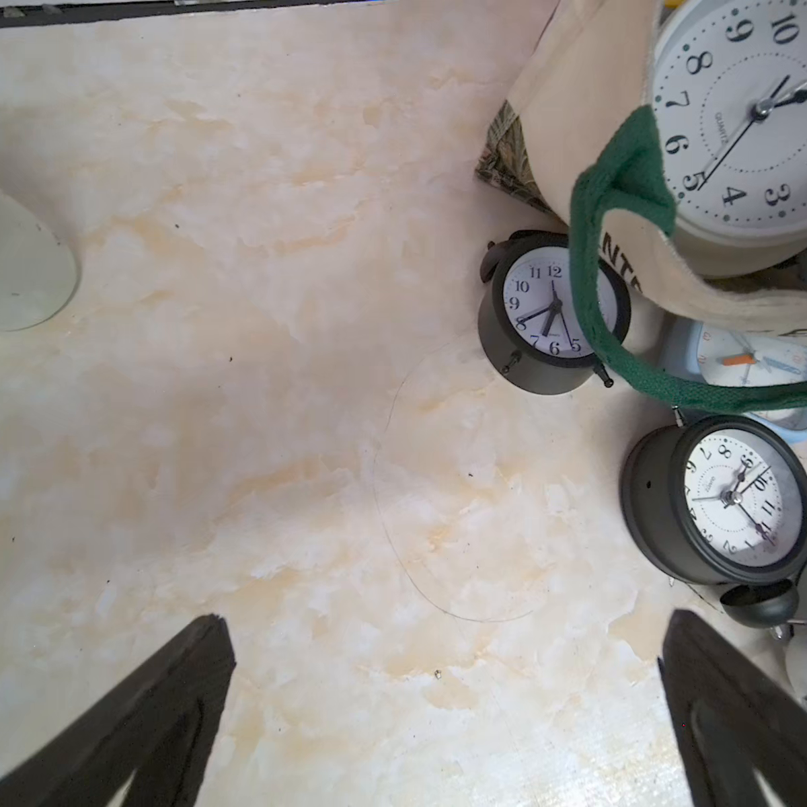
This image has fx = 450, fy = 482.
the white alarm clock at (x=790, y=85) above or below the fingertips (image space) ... Above.
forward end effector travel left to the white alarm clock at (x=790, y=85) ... 6 inches.
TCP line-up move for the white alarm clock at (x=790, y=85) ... Right: 6 inches, up: 4 inches.
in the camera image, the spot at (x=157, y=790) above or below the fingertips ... Below.
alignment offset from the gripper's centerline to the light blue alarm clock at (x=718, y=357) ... Right: 7 inches, down: 1 inch.
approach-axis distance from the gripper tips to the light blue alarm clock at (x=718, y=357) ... 8 inches.
